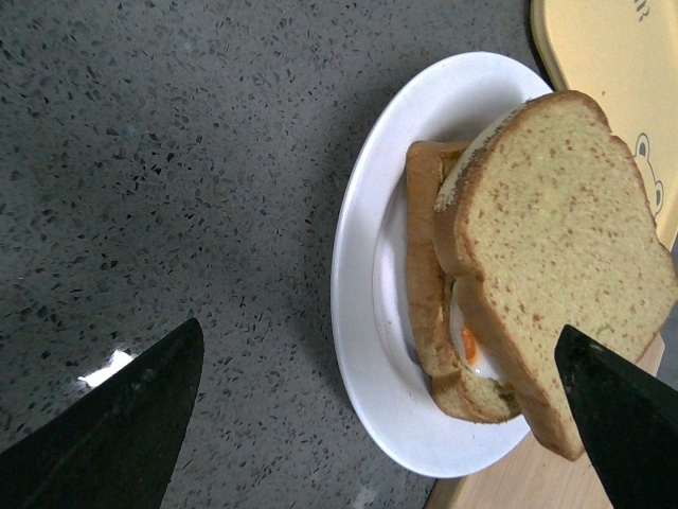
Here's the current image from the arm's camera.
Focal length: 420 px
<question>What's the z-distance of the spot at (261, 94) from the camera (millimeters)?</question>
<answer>It's roughly 155 millimeters from the lens.</answer>
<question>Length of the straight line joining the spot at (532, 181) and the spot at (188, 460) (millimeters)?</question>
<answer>It's about 160 millimeters.</answer>
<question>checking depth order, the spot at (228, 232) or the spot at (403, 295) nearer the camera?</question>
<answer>Pretty sure it's the spot at (228, 232).</answer>
